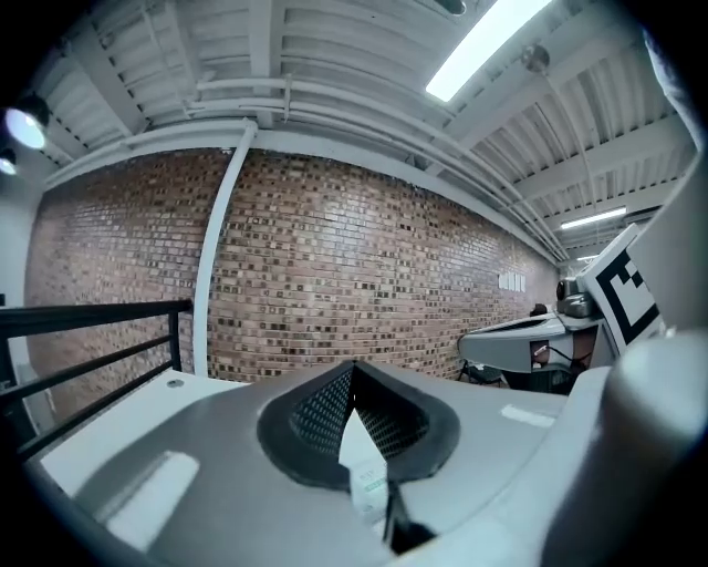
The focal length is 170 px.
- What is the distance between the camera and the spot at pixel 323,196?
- 1.30 m or so.
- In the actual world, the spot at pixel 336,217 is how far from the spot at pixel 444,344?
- 1.65 m or so.
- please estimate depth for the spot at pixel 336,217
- Somewhere near 1.32 m.
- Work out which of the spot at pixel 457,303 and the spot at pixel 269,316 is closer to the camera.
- It's the spot at pixel 269,316.
